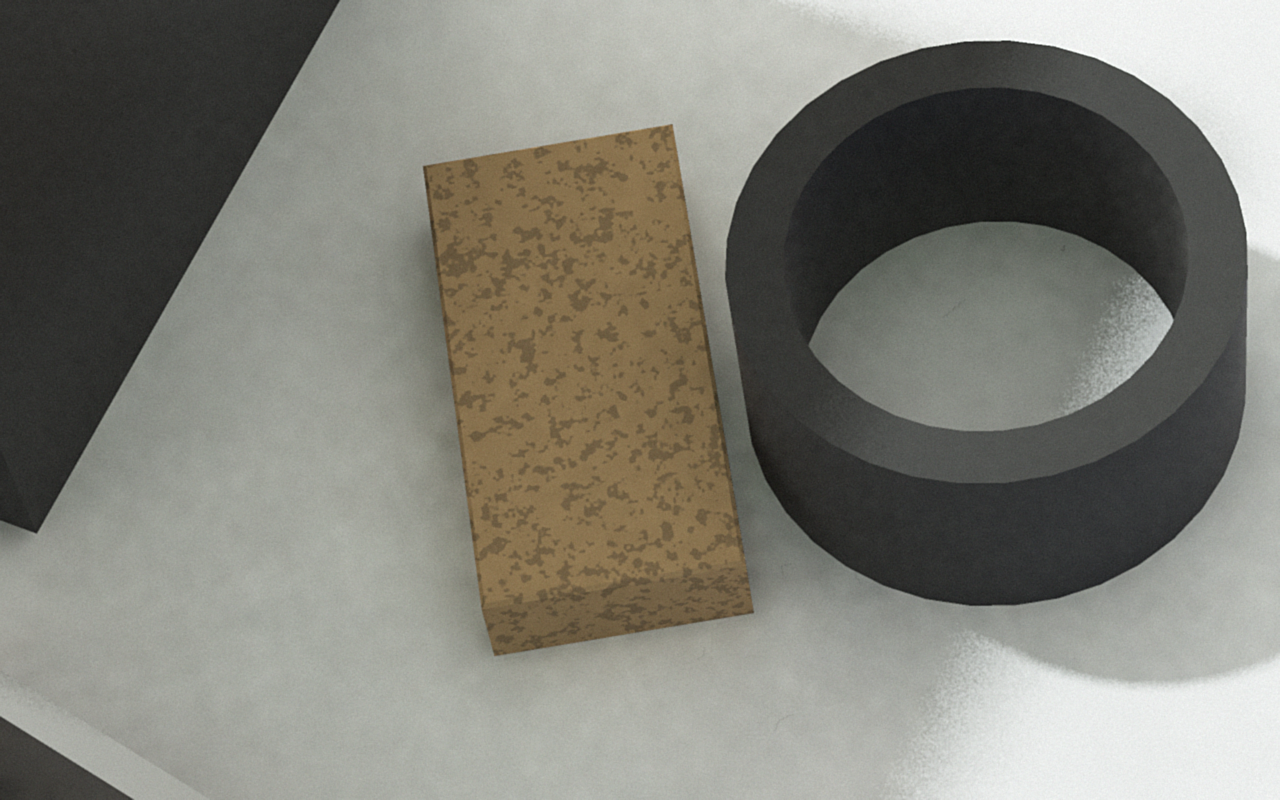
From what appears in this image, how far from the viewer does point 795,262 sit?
3.026 feet

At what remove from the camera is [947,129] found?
932mm

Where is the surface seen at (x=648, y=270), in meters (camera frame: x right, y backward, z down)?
(0.002, -0.939, -0.025)

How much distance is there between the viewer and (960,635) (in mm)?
915

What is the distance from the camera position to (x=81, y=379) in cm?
94.3

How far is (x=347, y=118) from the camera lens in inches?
38.97

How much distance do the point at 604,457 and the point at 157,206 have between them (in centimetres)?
10.6

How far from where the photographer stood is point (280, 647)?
92.9 cm

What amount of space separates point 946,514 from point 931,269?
0.083 m

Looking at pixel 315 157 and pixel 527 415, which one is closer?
pixel 527 415

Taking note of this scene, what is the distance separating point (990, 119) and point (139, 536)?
0.185m

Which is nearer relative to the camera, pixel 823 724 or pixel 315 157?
pixel 823 724

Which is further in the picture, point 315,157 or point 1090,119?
point 315,157

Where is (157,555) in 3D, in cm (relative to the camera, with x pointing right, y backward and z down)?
(-9.5, -94.2, 3.0)

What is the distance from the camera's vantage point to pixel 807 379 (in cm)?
89.1

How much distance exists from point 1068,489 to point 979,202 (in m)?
0.092

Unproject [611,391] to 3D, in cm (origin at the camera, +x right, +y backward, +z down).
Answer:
(-0.5, -92.6, -0.2)

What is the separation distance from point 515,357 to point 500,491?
1.17 inches

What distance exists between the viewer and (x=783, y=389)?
0.891 m

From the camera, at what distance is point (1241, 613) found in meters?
0.912

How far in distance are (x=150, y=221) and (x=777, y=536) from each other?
139 millimetres
